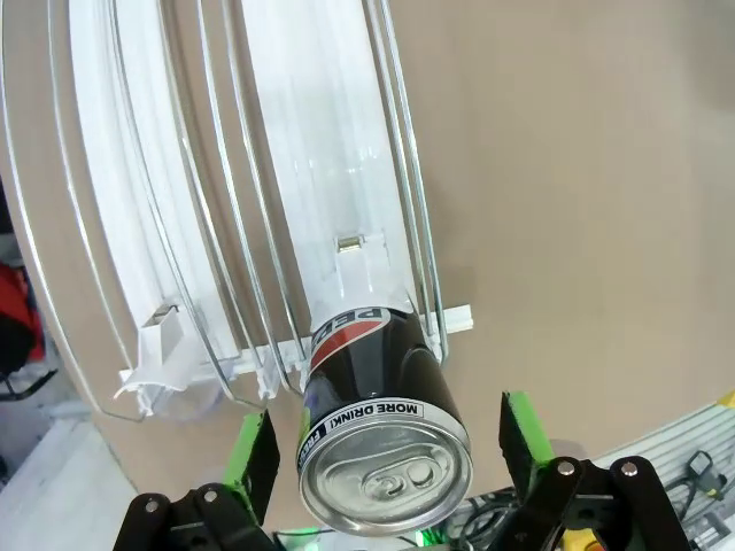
Query: What's the z-distance of the spot at (595, 75) from the camera (cm)? Return JSON.
Result: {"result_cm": 22}
Query: How far away does the spot at (500, 363) sit from the point where this was shot (cm)? Return JSON.
Result: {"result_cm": 28}
Query: Please verify whether the lens is less than 30cm from the spot at (130, 173). Return JSON.
Result: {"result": true}
Query: Check: the spot at (507, 258) nearer than 11cm to camera? Return JSON.
Result: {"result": false}
Query: Please tell me the depth of the spot at (95, 176) as seen from the camera. Give it in cm. Return JSON.
Result: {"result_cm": 22}
Query: what depth is the spot at (534, 285) at
Give it in cm. Return JSON.
Result: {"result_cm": 26}
Query: Estimate how far the spot at (95, 176) lies from the spot at (595, 75) in the physical scene. Give it in cm. Return JSON.
Result: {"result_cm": 32}
